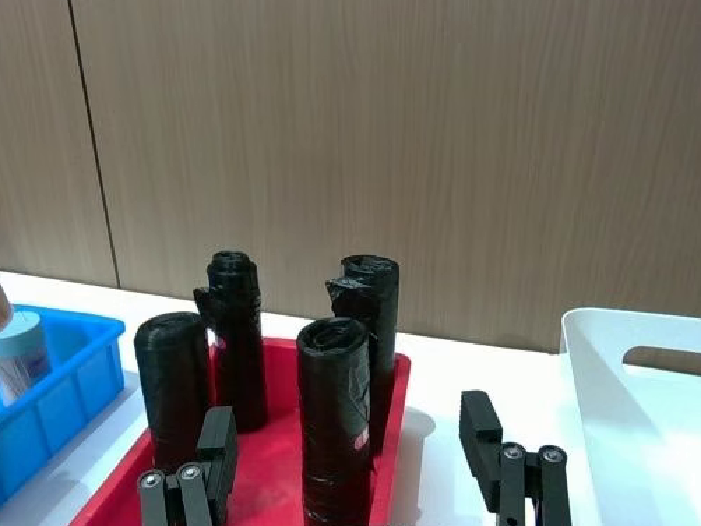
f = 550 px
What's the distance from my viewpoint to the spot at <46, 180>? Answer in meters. 0.709
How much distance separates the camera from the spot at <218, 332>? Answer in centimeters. 44.4
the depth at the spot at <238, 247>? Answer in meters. 0.669
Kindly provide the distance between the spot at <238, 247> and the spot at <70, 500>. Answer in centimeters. 33.1
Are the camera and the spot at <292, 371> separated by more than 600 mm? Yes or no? No
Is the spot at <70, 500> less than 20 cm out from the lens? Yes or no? No
